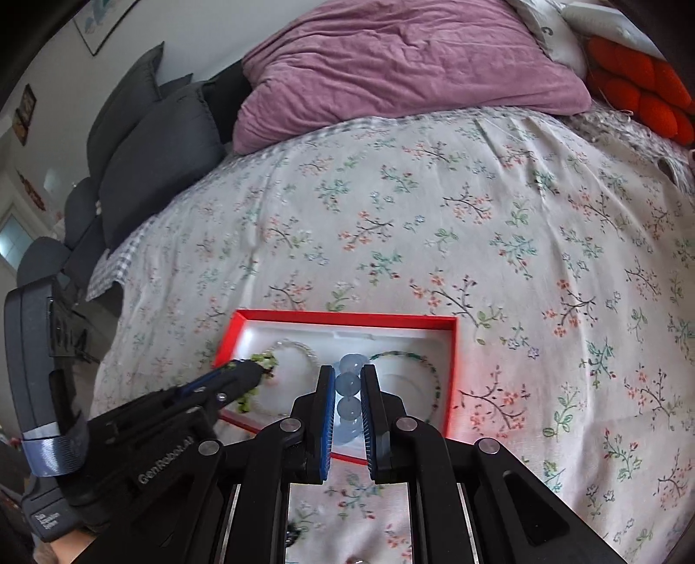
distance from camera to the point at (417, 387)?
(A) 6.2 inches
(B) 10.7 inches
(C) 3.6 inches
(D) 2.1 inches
(A) 6.2 inches
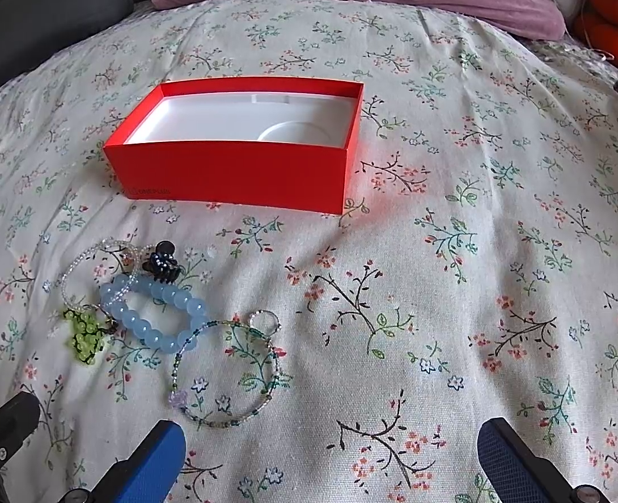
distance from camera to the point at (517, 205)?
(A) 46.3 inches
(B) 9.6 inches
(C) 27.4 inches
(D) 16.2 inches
(B) 9.6 inches
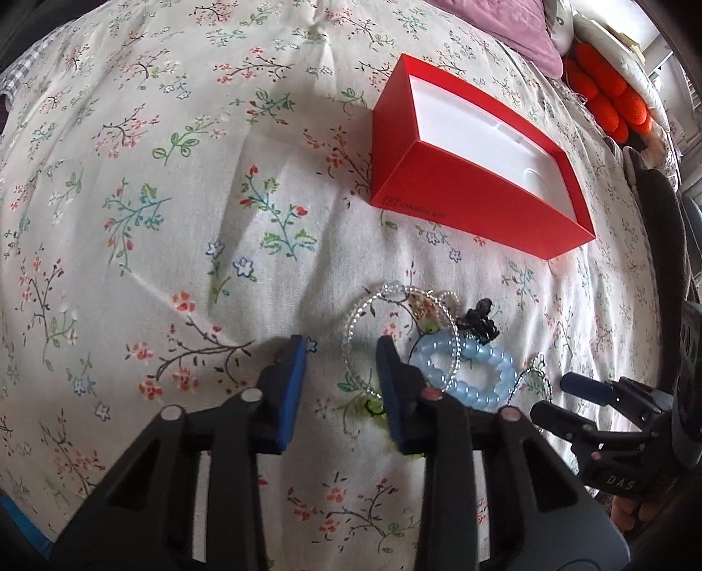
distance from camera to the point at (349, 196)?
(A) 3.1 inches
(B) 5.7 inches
(B) 5.7 inches
